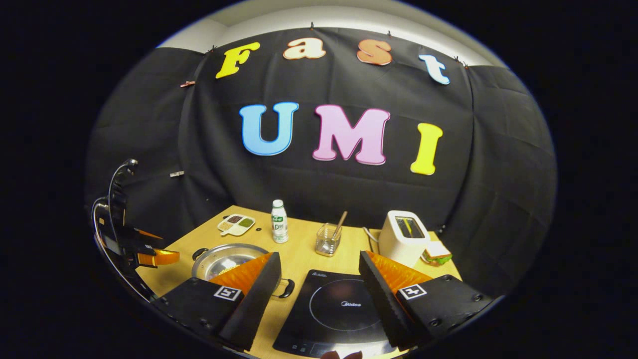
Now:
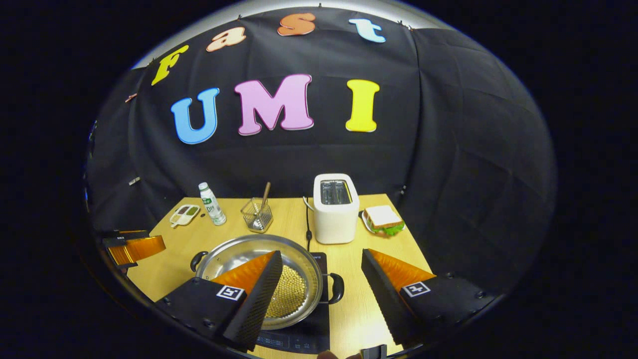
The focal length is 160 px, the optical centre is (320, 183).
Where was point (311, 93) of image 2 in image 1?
[387, 131]
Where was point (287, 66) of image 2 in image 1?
[367, 97]
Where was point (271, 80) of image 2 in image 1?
[352, 109]
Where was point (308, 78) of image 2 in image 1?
[387, 115]
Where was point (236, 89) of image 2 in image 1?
[317, 110]
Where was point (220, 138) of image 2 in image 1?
[288, 155]
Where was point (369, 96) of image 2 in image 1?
[433, 141]
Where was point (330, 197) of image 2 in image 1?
[406, 231]
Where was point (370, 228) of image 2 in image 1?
[425, 258]
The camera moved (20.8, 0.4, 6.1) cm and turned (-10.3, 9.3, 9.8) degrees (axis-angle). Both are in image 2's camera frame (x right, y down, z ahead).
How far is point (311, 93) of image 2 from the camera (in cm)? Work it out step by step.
Same point in image 1: (387, 131)
Lens distortion: too large to triangulate
Depth by eye ≈ 65.0 cm
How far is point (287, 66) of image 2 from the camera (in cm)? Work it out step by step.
Same point in image 1: (367, 97)
Lens distortion: too large to triangulate
Depth by eye ≈ 56.8 cm
